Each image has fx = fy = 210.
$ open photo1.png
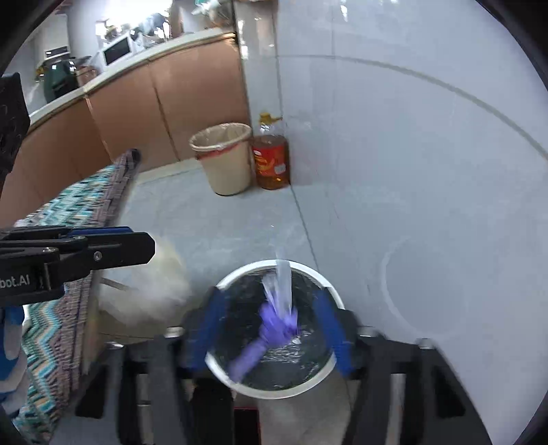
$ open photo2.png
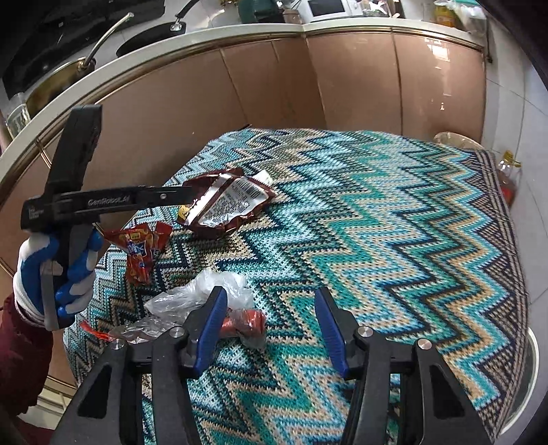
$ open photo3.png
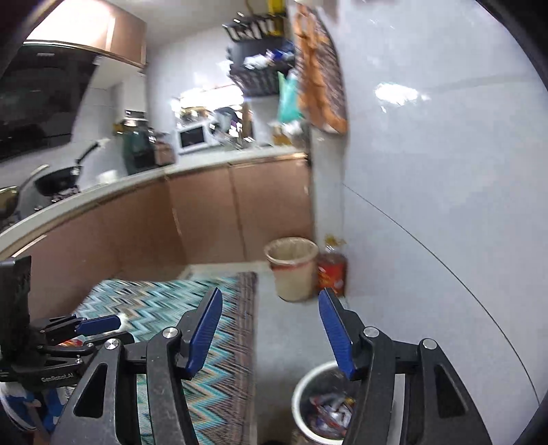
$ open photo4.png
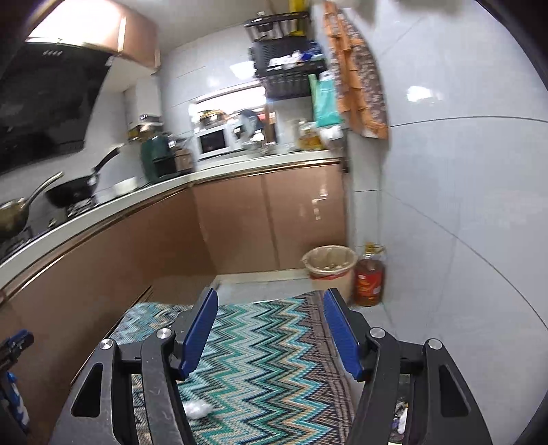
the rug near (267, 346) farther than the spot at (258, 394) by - 4.1 inches
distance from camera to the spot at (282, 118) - 59.2 inches
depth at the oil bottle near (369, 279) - 38.5 inches
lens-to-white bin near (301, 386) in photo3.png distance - 17.1 inches
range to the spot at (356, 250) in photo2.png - 7.0 inches
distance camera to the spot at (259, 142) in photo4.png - 60.0 inches
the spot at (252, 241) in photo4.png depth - 52.5 inches
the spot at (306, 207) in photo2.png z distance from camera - 9.1 inches
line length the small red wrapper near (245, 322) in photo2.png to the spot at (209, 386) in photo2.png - 2.9 inches
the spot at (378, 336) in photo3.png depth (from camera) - 2.9 inches
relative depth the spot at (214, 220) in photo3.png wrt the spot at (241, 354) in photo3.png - 39.3 inches
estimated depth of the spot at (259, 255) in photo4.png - 53.7 inches
